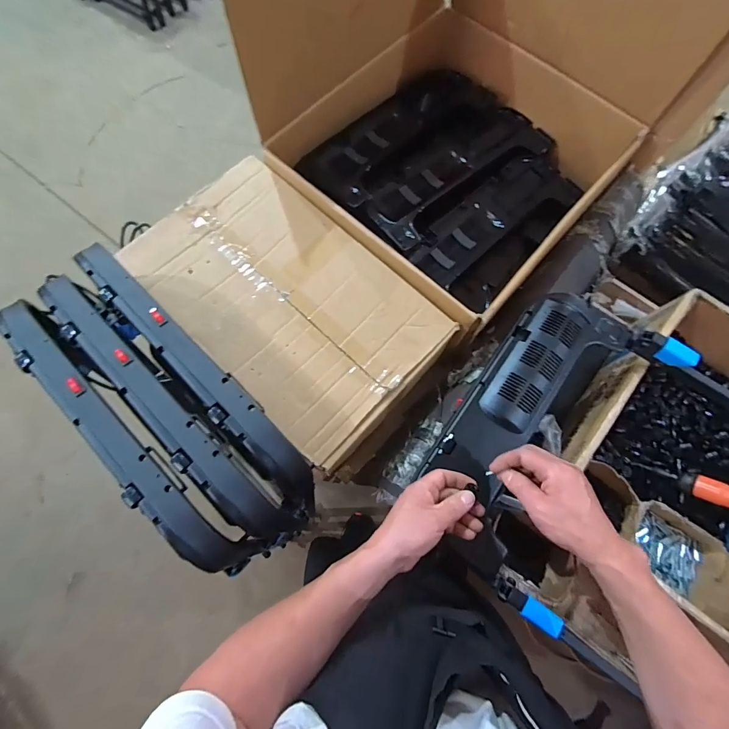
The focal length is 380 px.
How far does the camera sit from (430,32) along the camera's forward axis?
833 millimetres

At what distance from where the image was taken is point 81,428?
1.533ft

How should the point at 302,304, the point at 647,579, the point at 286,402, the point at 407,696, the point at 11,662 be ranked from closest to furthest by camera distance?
the point at 407,696
the point at 647,579
the point at 286,402
the point at 302,304
the point at 11,662

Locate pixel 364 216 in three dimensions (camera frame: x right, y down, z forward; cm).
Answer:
(0.1, -29.4, 75.3)

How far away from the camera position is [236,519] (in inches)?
18.38

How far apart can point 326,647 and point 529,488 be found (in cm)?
29.6

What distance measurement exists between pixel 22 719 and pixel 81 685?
0.573 ft

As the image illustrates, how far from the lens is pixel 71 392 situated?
0.479m

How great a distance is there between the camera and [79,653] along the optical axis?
55.99 inches

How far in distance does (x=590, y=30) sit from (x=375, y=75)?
419mm

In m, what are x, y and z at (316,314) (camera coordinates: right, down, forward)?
(-0.085, -0.089, 0.673)

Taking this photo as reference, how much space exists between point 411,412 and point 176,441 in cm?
47.1

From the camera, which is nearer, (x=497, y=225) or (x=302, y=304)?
(x=302, y=304)

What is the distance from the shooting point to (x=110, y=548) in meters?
1.506

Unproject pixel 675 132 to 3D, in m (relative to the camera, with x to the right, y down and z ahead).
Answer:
(0.624, -0.465, 0.760)

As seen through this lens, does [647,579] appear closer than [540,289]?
Yes

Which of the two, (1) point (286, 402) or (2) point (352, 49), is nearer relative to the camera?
(1) point (286, 402)

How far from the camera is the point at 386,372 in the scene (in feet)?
2.089

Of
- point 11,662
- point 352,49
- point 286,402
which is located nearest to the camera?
point 286,402

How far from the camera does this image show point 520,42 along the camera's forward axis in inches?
32.23

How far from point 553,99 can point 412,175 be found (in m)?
0.375

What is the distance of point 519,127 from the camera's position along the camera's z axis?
0.877m

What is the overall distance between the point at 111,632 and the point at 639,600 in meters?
1.862
